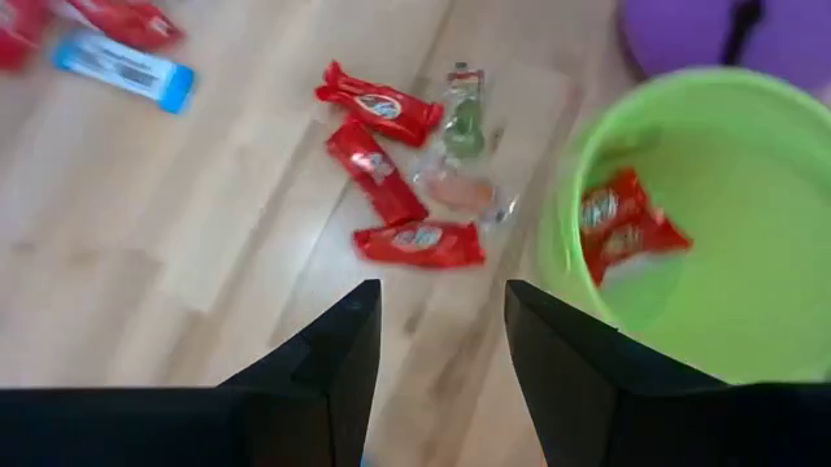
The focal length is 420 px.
Which side of the red-wrapped candy bar located at (627, 228), right or left from the camera's view, can a gripper come in from sideways with no risk of bumping the red wrapper located at (394, 112)? Answer: right
If the goal is to get the green bucket located at (719, 134) nearer the photo's vertical midline, should I tap its left or right side? Answer: right
If the red-wrapped candy bar located at (627, 228) were moved to the opposite side of the gripper, would it then be to the left of the gripper from the camera's view? Answer: yes
To slide the green bucket located at (719, 134) toward the centre of the photo, which side of it should you push on, left or right? Answer: right
